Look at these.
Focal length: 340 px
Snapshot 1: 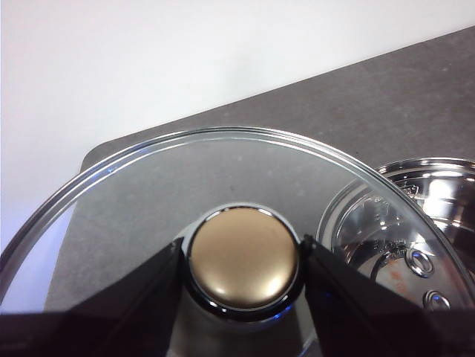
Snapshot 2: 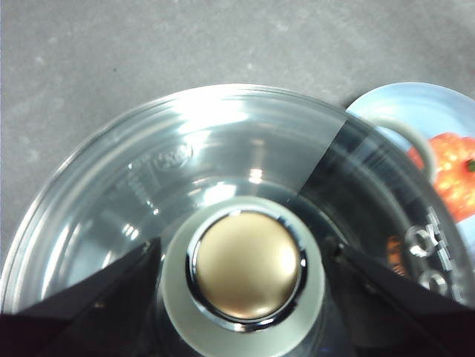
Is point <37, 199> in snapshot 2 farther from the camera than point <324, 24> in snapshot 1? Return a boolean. False
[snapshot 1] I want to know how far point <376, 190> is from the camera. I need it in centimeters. 19.6 cm
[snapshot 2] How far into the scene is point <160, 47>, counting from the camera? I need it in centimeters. 41.9 cm
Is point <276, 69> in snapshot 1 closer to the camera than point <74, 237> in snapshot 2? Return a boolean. False
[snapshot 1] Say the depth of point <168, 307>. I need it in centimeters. 10.5 cm
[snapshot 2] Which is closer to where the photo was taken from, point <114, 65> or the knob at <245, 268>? The knob at <245, 268>
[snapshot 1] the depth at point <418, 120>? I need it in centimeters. 63.9 cm
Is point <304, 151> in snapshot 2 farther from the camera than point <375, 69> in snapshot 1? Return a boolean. False
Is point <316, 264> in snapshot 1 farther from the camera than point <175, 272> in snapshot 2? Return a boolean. False
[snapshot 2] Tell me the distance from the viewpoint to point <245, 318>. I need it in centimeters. 11.9 cm
